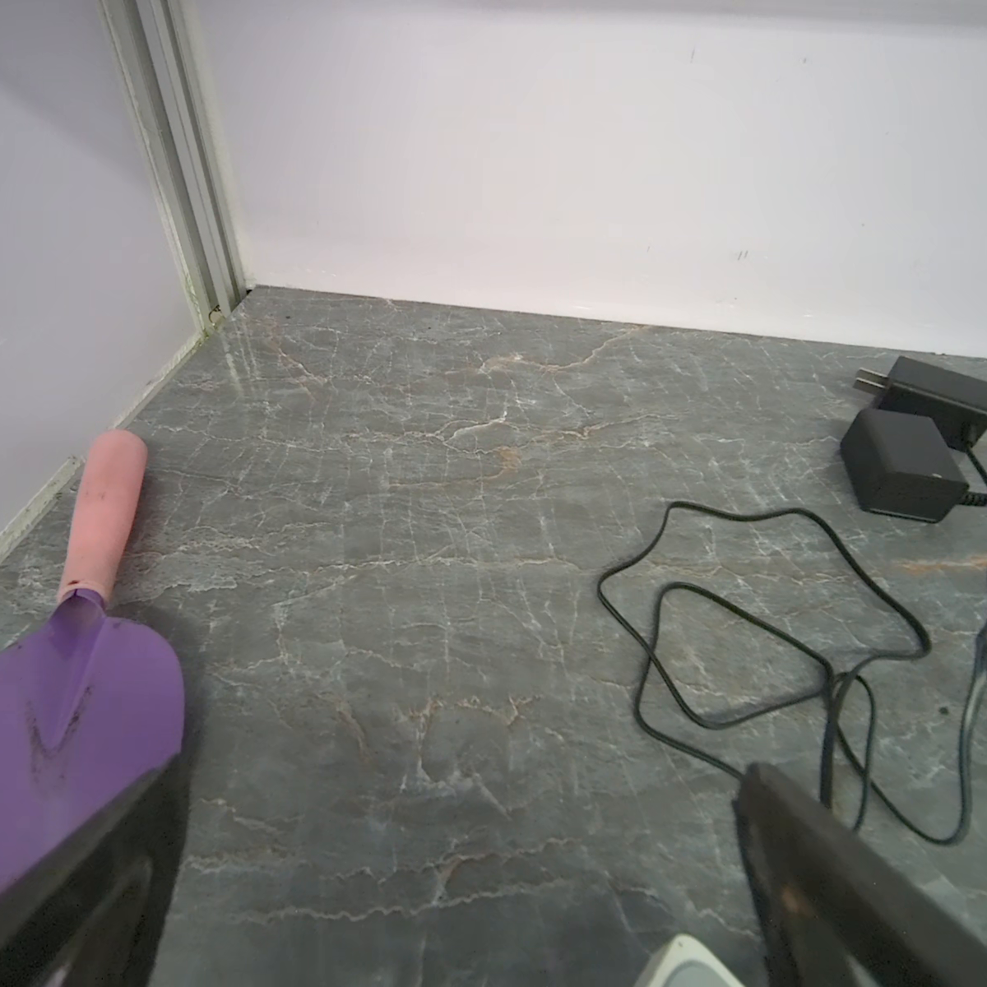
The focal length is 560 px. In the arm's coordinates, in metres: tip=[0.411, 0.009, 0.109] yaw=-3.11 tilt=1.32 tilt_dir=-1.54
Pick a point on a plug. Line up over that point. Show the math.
Plug: pixel (917, 388)
Spot straight below the gripper: (439, 953)
Offset right in the image ~ 0.262 m
Offset up in the image ~ 0.222 m
Image right, in the arm's axes = (cos(yaw), sin(yaw)) = (cos(-3.11), sin(-3.11)) = (-1.000, -0.032)
Image up, in the arm's axes = (-sin(yaw), cos(yaw)) = (0.032, -1.000)
Move = offset right * image right + offset up * image up = 0.262 * (-1.000, -0.032) + 0.222 * (0.032, -1.000) = (-0.255, -0.230) m
Goal = tip + move = (0.411, 0.009) + (-0.255, -0.230) = (0.156, -0.221) m
Distance to move = sqrt((-0.255)**2 + (-0.230)**2) = 0.343 m
Lined up to begin with (within 0.02 m)? 0.343 >= 0.02, so no
